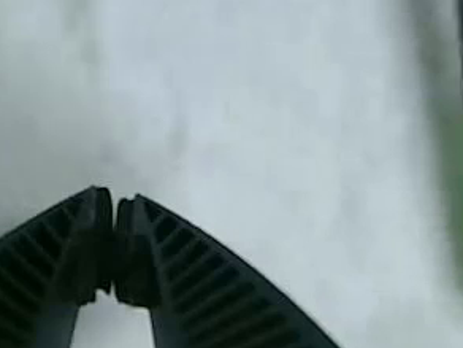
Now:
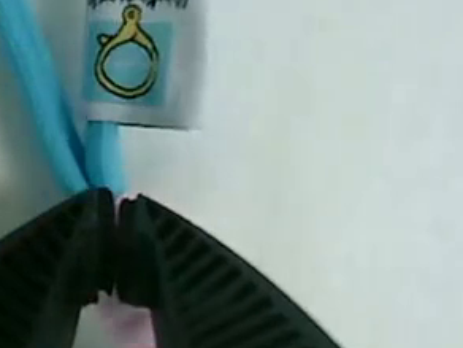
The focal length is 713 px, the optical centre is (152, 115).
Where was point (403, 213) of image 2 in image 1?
out of view
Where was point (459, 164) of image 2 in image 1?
out of view
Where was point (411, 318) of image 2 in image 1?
out of view
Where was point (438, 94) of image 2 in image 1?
out of view
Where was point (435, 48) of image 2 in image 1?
out of view
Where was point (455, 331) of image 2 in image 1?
out of view
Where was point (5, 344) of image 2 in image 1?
on the gripper
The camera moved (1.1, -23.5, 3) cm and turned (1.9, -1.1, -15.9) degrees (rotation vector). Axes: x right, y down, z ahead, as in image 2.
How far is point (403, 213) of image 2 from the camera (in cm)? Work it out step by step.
In image 1: out of view, so can't triangulate
Depth by eye ~ 15.9 cm
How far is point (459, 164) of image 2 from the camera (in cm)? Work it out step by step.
In image 1: out of view, so can't triangulate
Depth by eye ~ 16.1 cm
